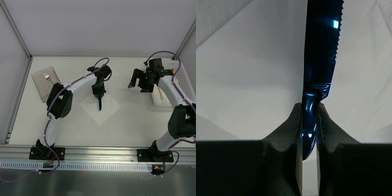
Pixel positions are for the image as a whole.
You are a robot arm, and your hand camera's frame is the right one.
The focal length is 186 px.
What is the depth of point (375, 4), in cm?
13.6
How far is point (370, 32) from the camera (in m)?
0.15
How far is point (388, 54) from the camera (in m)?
0.17
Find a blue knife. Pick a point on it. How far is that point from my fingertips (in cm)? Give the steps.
Where the fingertips would meet: at (310, 106), depth: about 14.9 cm
Blue knife: at (323, 40), depth: about 10.7 cm
Forward = object depth - fingertip depth = 10.7 - 14.9 = -4.2 cm
Right of the fingertips: about 0.8 cm
Down from the fingertips: about -4.3 cm
Total distance = sqrt(forward^2 + right^2 + down^2) = sqrt((-4.2)^2 + 0.8^2 + (-4.3)^2) = 6.1 cm
